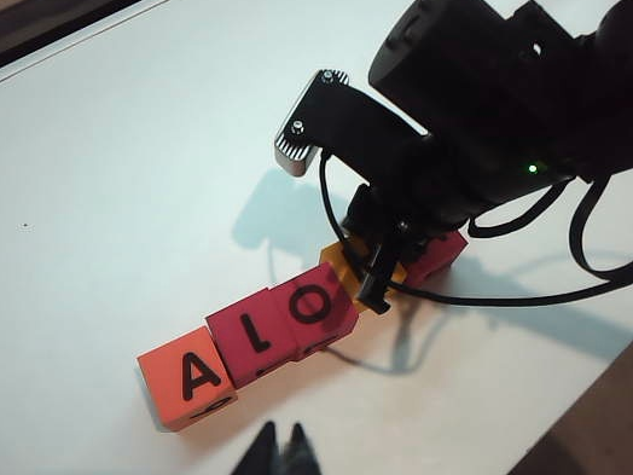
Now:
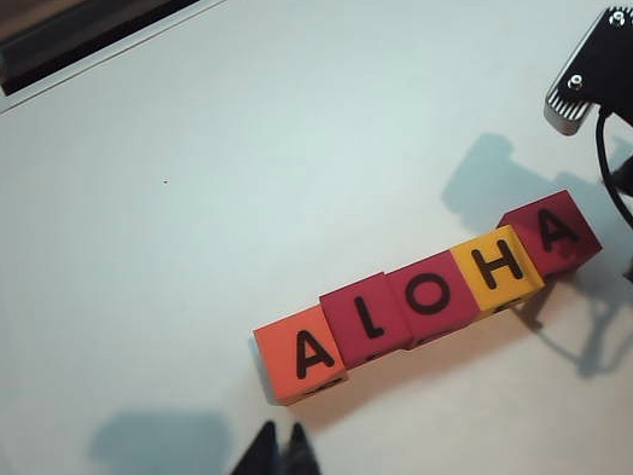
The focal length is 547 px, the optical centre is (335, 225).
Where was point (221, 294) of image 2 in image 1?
[104, 328]
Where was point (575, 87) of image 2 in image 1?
moved
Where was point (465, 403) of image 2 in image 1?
[354, 404]
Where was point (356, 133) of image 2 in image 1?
[235, 158]
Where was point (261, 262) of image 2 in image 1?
[145, 292]
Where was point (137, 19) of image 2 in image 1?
out of view
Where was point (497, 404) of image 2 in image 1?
[382, 401]
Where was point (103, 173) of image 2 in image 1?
out of view
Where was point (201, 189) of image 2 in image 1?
[77, 223]
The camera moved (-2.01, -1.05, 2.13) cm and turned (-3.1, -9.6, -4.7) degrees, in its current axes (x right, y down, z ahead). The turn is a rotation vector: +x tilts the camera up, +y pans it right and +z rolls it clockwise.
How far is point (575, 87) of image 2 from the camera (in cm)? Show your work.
Match in image 1: it moved, so can't triangulate
Depth ≈ 29.6 cm
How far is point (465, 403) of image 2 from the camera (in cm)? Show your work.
Match in image 1: (354, 404)
Lens distortion: small
Without the rotation = (354, 404) rotated by (3.1, 9.6, 4.7) degrees = (432, 379)
Shift in x = 432 - 465 = -33 px
Pixels from centre = 432 - 335 = 97 px
Depth = (focal length * move right - pixels from centre * move ahead) / shift = (547 * (-2.01) - 97 * 2.13) / (-33) = (-1099.47 - 206.61) / (-33) = -1306.08 / (-33) = 39.6 cm
